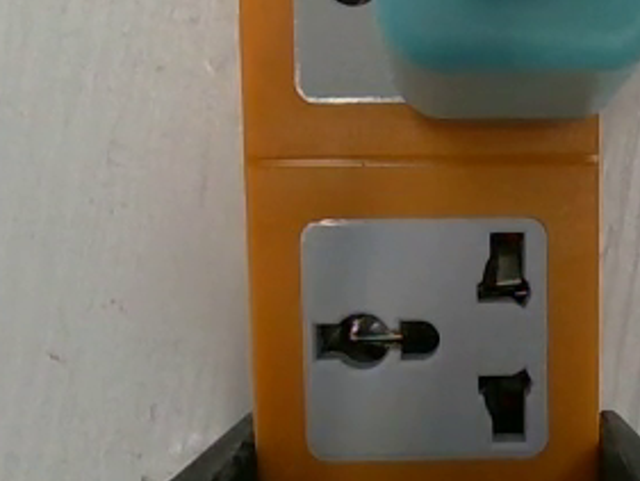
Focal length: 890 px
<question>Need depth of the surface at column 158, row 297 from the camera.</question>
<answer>about 157 millimeters</answer>
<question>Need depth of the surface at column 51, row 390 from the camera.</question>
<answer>about 160 millimeters</answer>
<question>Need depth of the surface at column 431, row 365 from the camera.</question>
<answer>about 121 millimeters</answer>
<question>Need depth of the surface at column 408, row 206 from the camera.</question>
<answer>about 120 millimeters</answer>
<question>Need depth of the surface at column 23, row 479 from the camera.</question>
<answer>about 162 millimeters</answer>
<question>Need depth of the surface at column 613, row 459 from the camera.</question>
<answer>about 111 millimeters</answer>
